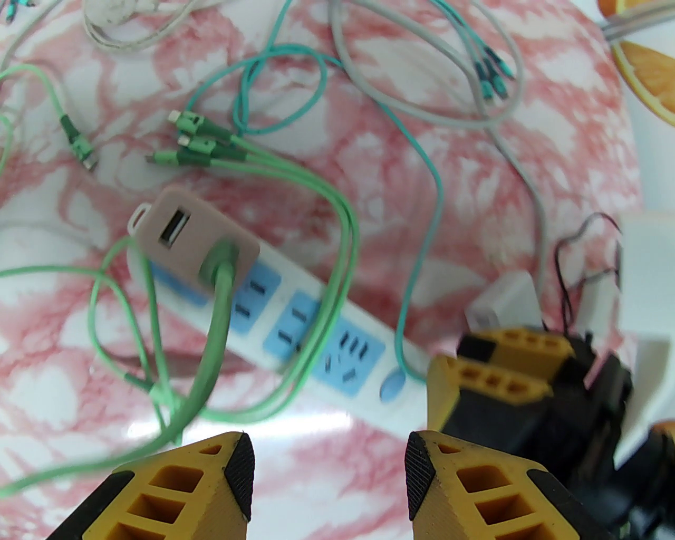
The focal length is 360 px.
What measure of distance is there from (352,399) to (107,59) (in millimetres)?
248

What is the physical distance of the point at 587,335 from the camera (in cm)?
27.0

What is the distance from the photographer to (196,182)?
0.580 feet

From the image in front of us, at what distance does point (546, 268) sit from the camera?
0.857 ft

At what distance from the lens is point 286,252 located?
7.64 inches

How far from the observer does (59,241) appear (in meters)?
0.153

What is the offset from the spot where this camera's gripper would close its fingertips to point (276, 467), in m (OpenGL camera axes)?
(-0.027, -0.077, -0.106)

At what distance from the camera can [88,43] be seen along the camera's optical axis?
0.145 metres

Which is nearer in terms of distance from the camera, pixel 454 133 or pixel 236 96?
pixel 236 96

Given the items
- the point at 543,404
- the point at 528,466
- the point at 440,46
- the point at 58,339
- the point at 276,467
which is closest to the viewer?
the point at 528,466

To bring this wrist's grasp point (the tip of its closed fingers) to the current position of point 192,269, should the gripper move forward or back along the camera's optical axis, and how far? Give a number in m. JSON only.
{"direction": "forward", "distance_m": 0.041}

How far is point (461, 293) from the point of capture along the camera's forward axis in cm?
23.1

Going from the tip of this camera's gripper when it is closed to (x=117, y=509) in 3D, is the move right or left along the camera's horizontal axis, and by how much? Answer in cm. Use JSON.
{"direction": "left", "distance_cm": 3.5}

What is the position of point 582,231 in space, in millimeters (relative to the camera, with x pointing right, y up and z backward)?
(252, 39, -280)

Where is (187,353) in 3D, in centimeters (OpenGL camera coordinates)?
(-7.6, -4.4, -17.9)

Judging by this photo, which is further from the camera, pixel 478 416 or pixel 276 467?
pixel 276 467

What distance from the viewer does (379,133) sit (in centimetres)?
20.8

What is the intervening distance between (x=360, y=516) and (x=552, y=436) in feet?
0.585

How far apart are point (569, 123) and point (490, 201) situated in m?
0.168

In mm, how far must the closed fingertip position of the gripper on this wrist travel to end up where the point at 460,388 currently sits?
72

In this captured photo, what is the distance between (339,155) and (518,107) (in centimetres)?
18.0

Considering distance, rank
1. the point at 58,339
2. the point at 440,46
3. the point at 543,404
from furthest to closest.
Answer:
1. the point at 440,46
2. the point at 58,339
3. the point at 543,404

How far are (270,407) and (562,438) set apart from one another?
5.41 inches

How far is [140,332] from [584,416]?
0.693ft

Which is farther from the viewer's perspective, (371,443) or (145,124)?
(371,443)

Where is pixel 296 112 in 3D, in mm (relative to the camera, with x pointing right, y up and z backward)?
(-18, 92, -191)

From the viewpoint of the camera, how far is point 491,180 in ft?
0.776
